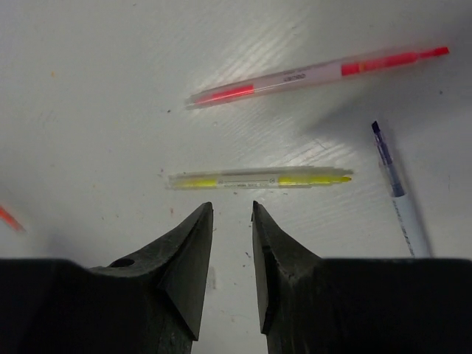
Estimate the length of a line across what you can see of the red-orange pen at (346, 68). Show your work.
Physical size ≈ 14.7 cm
Endpoints: (187, 100), (447, 48)
Size in pixels = √((447 - 187)² + (100 - 48)²) = 265 px
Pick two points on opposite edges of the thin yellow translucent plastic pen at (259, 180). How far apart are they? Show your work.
Physical size ≈ 1.5 cm
Endpoints: (259, 168), (260, 188)
Size in pixels = √((260 - 259)² + (188 - 168)²) = 20 px
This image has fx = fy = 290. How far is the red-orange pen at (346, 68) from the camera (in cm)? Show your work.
Depth = focal length · physical size / size in pixels = 290 · 14.7 / 265 = 16.1 cm
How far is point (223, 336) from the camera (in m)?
0.340
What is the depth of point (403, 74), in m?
0.142
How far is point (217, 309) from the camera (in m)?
0.315
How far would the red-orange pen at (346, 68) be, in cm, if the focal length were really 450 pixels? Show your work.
Depth = focal length · physical size / size in pixels = 450 · 14.7 / 265 = 25.0 cm
